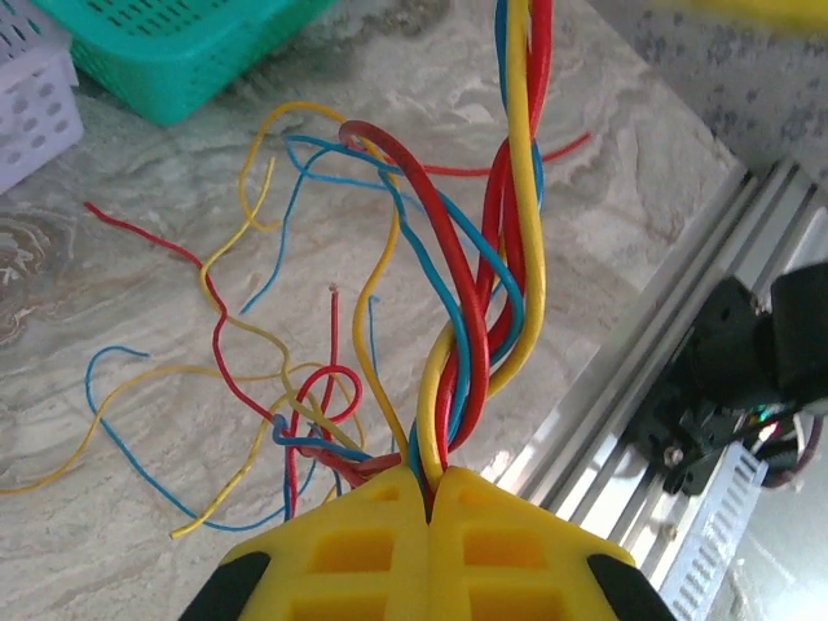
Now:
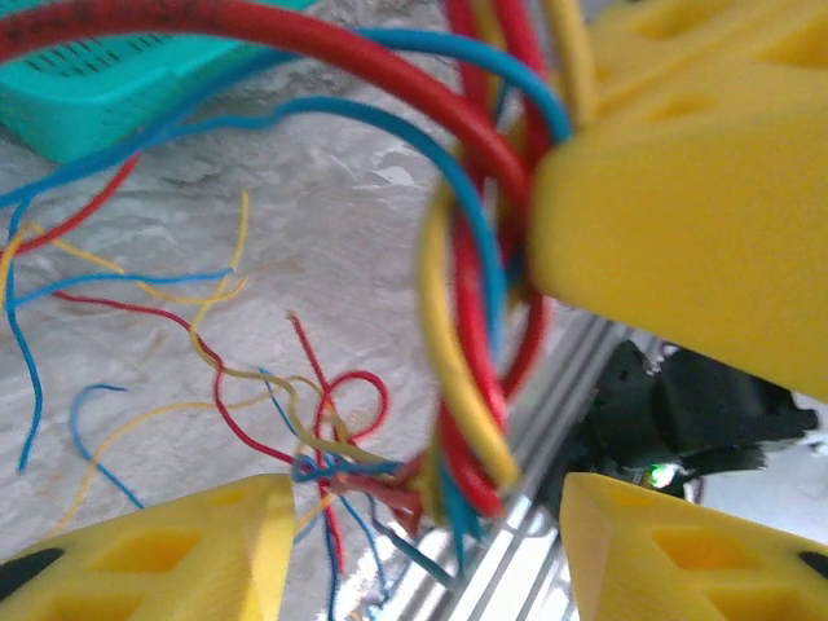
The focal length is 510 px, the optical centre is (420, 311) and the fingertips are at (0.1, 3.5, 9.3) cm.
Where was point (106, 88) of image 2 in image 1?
[190, 45]
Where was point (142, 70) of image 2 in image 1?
[221, 24]
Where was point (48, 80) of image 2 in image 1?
[138, 41]
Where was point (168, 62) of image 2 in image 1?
[244, 14]
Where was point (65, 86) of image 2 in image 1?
[153, 45]
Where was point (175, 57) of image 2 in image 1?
[249, 8]
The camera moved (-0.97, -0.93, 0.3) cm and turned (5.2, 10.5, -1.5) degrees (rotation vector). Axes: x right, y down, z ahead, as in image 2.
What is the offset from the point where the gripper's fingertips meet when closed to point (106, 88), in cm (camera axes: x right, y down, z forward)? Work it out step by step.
Match in image 1: (190, 45)
Lens distortion: small
Corrected for the turn = (190, 45) rotated by (-5.2, -10.5, 1.5) degrees = (87, 70)
Parallax in x = 87 - 106 = -19 px
Pixels from centre = 87 - 420 = -333 px
Depth = (focal length * move right - pixels from centre * move ahead) / parallax = (510 * (-0.97) - (-333) * 0.3) / (-19) = (-494.7 - (-99.9)) / (-19) = -394.8 / (-19) = 20.8 cm
Right of the camera ≈ -13.0 cm
Down from the camera ≈ -9.2 cm
Offset = (right, down, depth) - fingertips = (-13.0, -9.2, 20.8) - (0.1, 3.5, 9.3) = (-13.1, -12.7, 11.5) cm
Would the fingertips close on that exact spot? no
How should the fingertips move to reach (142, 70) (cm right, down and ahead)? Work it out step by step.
Match in image 1: (221, 24)
Lens distortion: small
Corrected for the turn = (221, 24) rotated by (-5.2, -10.5, 1.5) degrees = (124, 53)
Parallax in x = 124 - 142 = -18 px
Pixels from centre = 124 - 420 = -296 px
Depth = (focal length * move right - pixels from centre * move ahead) / parallax = (510 * (-0.97) - (-296) * 0.3) / (-18) = (-494.7 - (-88.8)) / (-18) = -405.9 / (-18) = 22.5 cm
Right of the camera ≈ -12.4 cm
Down from the camera ≈ -10.8 cm
Offset = (right, down, depth) - fingertips = (-12.4, -10.8, 22.5) - (0.1, 3.5, 9.3) = (-12.5, -14.3, 13.2) cm
Would the fingertips close on that exact spot? no
